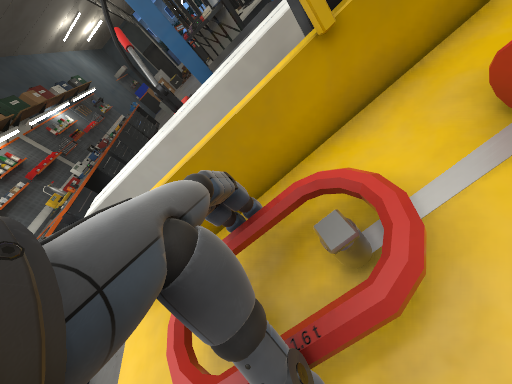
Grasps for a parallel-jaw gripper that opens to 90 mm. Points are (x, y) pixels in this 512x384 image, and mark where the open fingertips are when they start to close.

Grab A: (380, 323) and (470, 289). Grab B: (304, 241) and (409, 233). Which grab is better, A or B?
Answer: B

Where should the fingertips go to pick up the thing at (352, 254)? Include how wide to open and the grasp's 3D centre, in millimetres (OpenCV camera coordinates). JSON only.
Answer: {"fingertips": [[323, 267], [378, 225]], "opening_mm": 46, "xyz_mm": [63, 37, 147]}

